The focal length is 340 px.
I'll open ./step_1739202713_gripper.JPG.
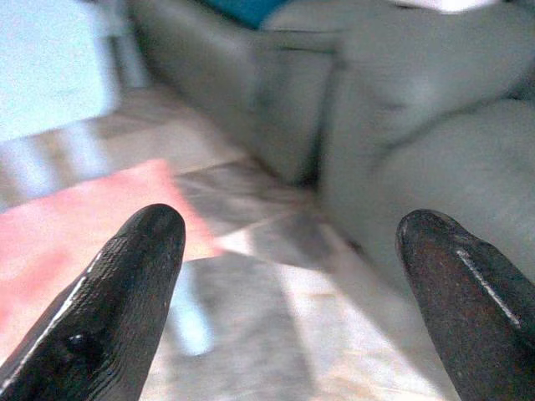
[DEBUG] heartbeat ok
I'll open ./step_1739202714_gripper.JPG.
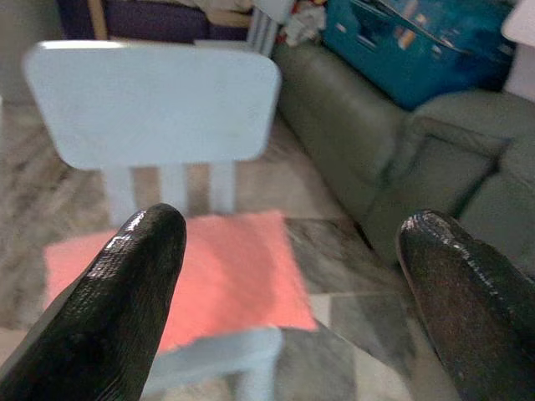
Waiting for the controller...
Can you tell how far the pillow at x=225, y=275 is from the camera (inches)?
Around 21.4 inches
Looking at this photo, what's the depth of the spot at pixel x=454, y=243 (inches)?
Around 3.1 inches
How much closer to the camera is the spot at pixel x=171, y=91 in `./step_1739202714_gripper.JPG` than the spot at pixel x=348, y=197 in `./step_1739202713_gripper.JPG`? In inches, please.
12.1 inches
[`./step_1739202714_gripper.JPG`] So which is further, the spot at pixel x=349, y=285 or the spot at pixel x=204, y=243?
The spot at pixel x=349, y=285
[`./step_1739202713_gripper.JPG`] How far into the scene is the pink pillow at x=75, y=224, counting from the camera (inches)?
Around 22.6 inches
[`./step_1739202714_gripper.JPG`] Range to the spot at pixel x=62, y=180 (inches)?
Around 45.0 inches
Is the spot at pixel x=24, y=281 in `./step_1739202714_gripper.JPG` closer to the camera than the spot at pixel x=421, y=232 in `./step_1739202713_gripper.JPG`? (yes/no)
No
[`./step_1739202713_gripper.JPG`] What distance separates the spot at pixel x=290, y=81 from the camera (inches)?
Around 34.1 inches
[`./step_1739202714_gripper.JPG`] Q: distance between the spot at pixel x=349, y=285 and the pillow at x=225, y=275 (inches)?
Around 22.7 inches
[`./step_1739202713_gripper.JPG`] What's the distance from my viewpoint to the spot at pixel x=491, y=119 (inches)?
Around 31.0 inches
